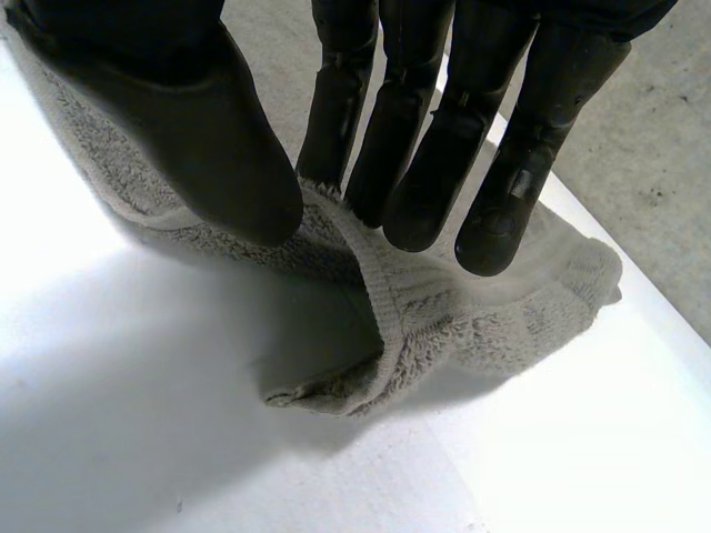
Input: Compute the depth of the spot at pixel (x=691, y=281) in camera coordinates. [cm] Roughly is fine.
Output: Looks like 56 centimeters.
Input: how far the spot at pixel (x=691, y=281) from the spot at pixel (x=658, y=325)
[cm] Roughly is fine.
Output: Around 11 centimeters, point to point.
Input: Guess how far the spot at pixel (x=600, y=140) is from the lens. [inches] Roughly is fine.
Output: I'd estimate 24 inches.
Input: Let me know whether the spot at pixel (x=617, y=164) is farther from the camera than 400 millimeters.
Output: Yes.
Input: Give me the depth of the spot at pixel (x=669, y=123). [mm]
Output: The camera is 551 millimeters from the spot at pixel (x=669, y=123).
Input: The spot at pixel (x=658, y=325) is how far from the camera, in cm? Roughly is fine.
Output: About 51 centimeters.
